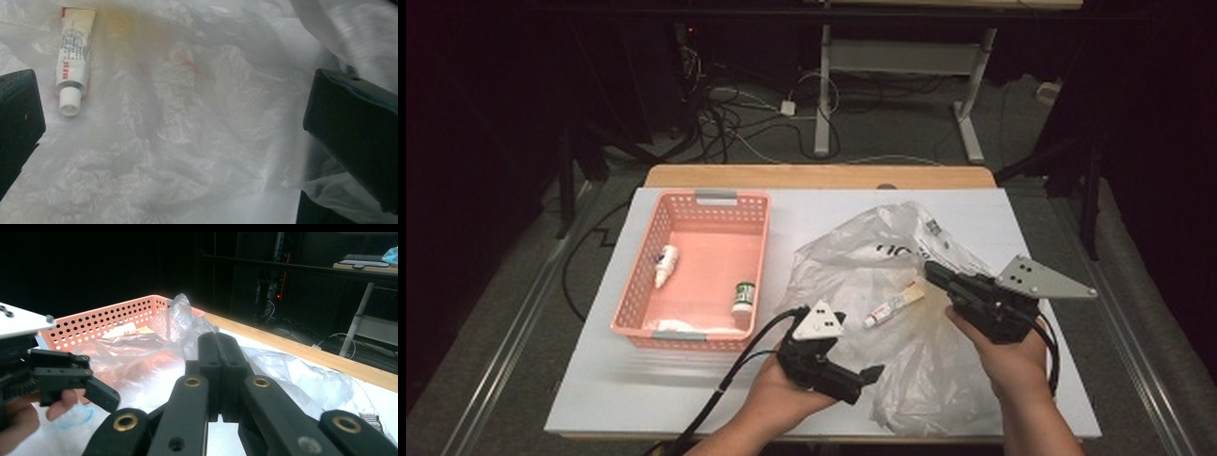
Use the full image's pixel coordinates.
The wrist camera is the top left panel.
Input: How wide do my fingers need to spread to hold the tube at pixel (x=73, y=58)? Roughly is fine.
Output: I'd estimate 1 in.
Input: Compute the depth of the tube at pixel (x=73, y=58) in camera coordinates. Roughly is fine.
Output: The tube at pixel (x=73, y=58) sits about 8 in away.
